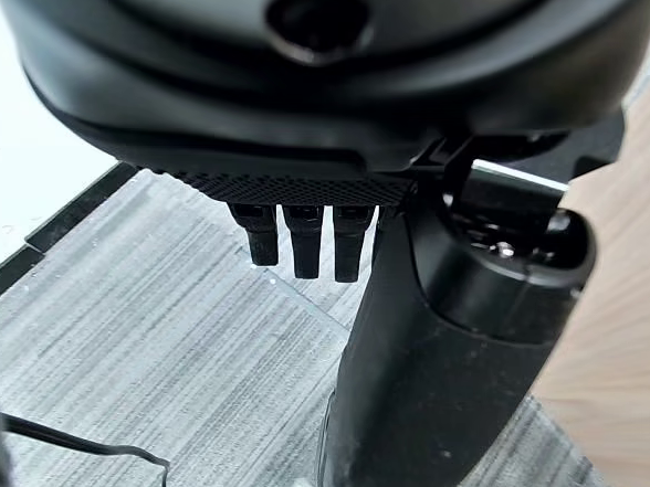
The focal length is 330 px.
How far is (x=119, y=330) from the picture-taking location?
1.923 ft

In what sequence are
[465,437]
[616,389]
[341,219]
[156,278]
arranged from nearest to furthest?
[465,437]
[341,219]
[616,389]
[156,278]

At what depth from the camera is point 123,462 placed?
487mm

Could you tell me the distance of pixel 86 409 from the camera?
52.8 centimetres

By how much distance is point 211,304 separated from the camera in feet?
1.958

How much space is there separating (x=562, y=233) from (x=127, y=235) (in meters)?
0.756

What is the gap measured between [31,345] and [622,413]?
2.784 ft

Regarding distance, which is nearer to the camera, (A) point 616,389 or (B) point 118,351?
(A) point 616,389

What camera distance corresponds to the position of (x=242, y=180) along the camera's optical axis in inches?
3.08

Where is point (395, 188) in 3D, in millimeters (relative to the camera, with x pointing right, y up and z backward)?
(16, 12, -75)

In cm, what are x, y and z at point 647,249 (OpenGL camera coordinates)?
(21.1, -0.4, -21.1)

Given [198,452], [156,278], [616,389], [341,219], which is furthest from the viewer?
[156,278]

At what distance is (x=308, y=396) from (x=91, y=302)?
0.432 metres

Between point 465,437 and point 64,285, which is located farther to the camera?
point 64,285

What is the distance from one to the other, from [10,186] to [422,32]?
2.618ft

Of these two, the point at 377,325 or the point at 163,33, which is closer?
the point at 163,33

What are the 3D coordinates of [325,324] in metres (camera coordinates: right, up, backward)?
(0.002, -0.138, -0.563)

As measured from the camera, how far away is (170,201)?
2.326 feet

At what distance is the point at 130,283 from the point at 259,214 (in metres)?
0.597

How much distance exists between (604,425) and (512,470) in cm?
16.0

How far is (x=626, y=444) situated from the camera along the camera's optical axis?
0.325m

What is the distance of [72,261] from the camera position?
661 millimetres

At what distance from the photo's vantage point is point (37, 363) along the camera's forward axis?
570 mm
